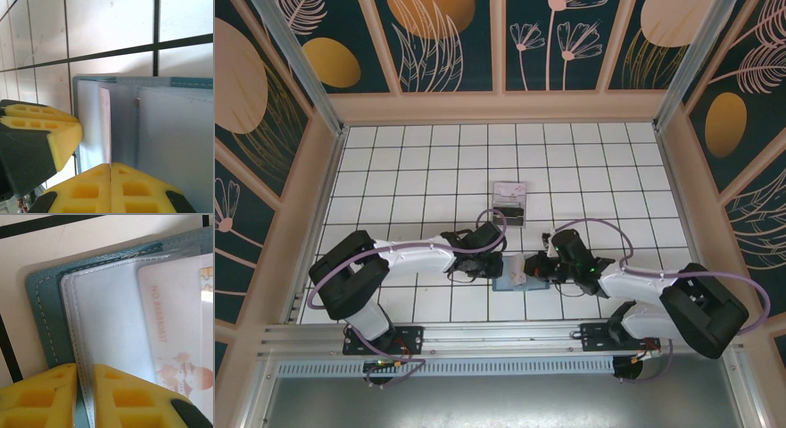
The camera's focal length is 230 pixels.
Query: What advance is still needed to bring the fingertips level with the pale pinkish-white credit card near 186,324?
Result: 1.3 centimetres
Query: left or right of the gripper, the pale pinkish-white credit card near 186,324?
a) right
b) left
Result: a
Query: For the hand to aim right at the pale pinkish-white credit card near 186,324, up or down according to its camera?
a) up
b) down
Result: a
